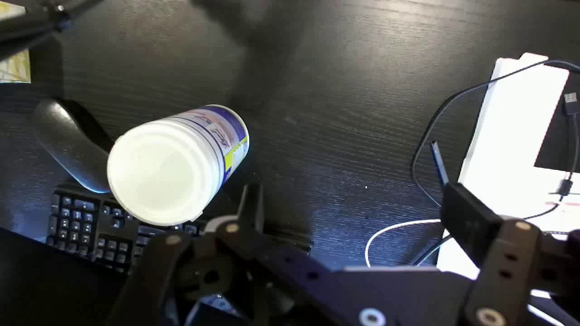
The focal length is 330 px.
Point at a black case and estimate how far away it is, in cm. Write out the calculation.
Position in the image: (70, 145)
Edge pixels: (58, 163), (98, 125)
Apparent span = sqrt((98 - 58)**2 + (163 - 125)**2) = 55 px
Real span ~ 8.1 cm
Depth = focal length * real span / apparent span = 330 * 8.1 / 55 = 48.6 cm
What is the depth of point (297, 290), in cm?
8.0
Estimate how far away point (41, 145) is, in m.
0.507
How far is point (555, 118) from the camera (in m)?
0.498
